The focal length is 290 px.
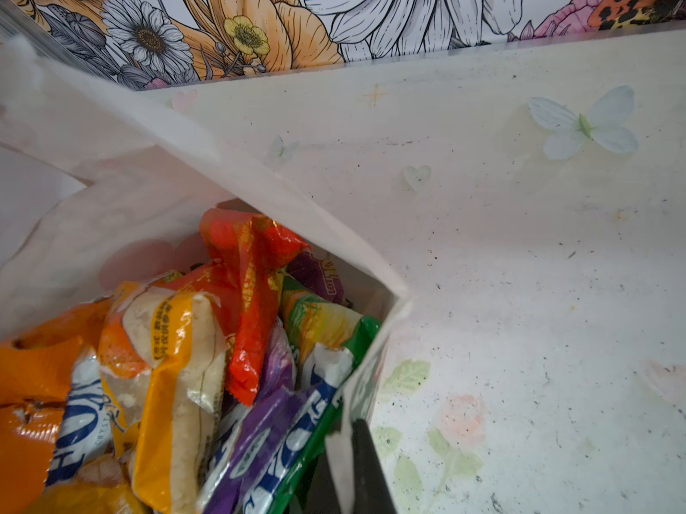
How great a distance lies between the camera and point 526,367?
10.67 inches

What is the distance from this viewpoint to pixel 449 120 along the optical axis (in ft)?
1.224

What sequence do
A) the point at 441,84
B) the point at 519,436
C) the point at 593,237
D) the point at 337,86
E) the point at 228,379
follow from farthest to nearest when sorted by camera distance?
the point at 337,86 → the point at 441,84 → the point at 593,237 → the point at 519,436 → the point at 228,379

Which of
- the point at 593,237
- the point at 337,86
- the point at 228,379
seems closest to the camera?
the point at 228,379

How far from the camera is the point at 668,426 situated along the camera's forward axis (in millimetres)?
233

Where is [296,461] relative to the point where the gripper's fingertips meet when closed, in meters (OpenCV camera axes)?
(-0.019, 0.018, 0.016)

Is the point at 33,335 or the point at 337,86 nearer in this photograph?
the point at 33,335

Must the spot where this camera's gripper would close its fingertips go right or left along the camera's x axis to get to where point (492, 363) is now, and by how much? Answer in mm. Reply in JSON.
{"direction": "right", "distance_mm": 148}

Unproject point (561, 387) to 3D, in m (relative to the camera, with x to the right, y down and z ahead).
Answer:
(0.205, 0.114, 0.260)

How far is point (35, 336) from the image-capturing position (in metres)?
0.126

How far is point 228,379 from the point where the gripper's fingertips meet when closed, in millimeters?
61

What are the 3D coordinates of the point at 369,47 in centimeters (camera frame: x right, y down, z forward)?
(4.0, -28.8, 44.1)

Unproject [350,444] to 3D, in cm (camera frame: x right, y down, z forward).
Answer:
(0.2, 4.7, 7.5)

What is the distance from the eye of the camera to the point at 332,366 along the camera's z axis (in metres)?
0.119

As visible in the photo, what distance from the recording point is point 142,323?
115mm

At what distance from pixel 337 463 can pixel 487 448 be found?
26.4 cm

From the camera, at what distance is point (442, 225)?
1.096 feet

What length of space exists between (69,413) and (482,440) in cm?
30.5

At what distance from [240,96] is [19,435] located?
47.5 cm

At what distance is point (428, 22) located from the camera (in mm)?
397

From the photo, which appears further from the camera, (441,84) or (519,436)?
(441,84)

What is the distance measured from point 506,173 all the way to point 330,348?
0.311 m

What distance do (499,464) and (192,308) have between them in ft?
0.966

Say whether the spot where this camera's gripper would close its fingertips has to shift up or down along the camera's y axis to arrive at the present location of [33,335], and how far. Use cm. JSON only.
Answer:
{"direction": "up", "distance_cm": 2.4}

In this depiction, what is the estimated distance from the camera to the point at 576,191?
30.8 centimetres

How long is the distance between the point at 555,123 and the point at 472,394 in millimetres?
302
